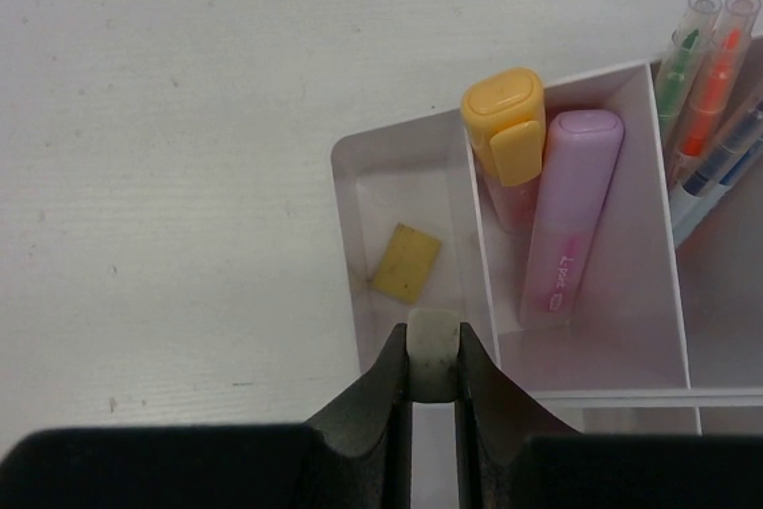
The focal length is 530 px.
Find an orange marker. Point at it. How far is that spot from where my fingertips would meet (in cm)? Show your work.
Where the fingertips would meet: at (434, 323), depth: about 14.9 cm
Orange marker: at (731, 39), depth: about 13.0 cm
Ahead = object depth - fingertip depth = 13.0 - 14.9 = -1.9 cm
Right of the fingertips: about 7.4 cm
Down from the fingertips: about -7.3 cm
Distance = sqrt(ahead^2 + right^2 + down^2) = sqrt((-1.9)^2 + 7.4^2 + (-7.3)^2) = 10.6 cm
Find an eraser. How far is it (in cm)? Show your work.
Location: (406, 263)
Edges: (392, 297), (420, 232)
Apparent span = sqrt((420 - 392)^2 + (297 - 232)^2) = 71 px
Physical span: about 3.2 cm
Distance from the camera = focal length * physical span / apparent span = 530 * 3.2 / 71 = 23.9 cm
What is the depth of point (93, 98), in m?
0.246
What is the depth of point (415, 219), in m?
0.253
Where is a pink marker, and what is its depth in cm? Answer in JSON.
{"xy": [582, 147], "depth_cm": 16.3}
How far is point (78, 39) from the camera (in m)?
0.245
